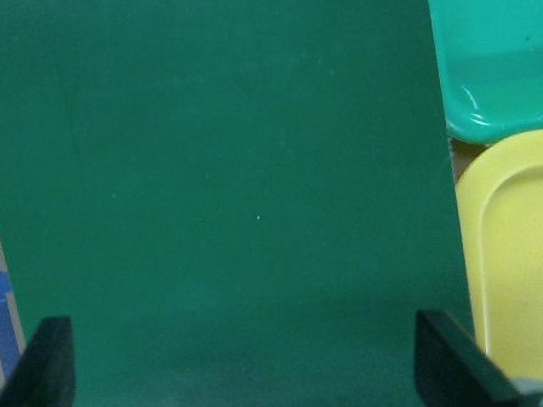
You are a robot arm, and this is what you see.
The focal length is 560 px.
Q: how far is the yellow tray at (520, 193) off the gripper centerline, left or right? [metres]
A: 0.129 m right
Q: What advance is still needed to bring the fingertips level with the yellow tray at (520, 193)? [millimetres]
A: about 89 mm
